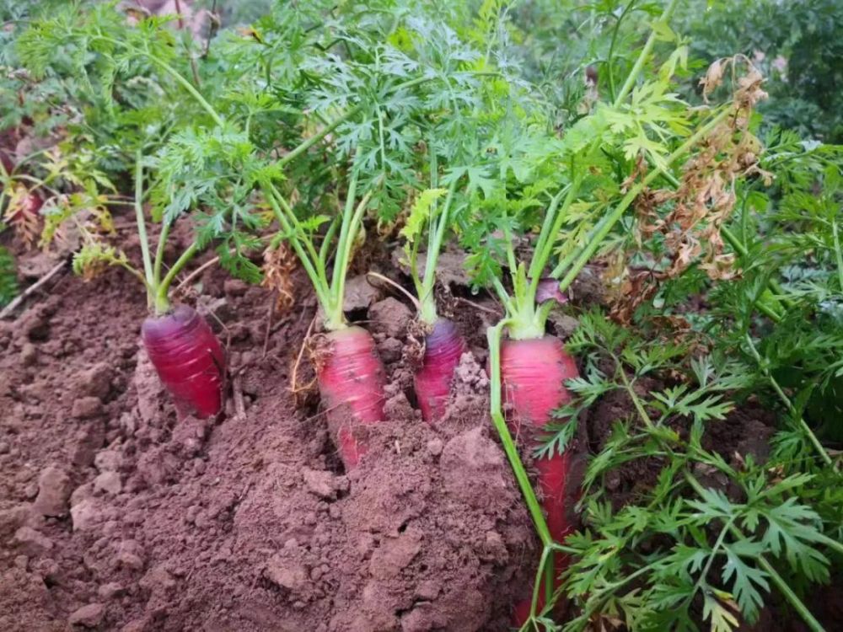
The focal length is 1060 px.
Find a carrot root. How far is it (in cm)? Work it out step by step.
Location: (531, 415)
Opposite edges: (534, 339), (544, 604)
Apparent size = sqrt((544 - 534)^2 + (604 - 339)^2) = 265 px
Real size ≈ 16.0 cm
Depth = focal length * real size / apparent size = 1060 * 16.0 / 265 = 64.0 cm
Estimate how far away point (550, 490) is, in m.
0.631
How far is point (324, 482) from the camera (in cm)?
64.4
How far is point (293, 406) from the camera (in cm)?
70.8
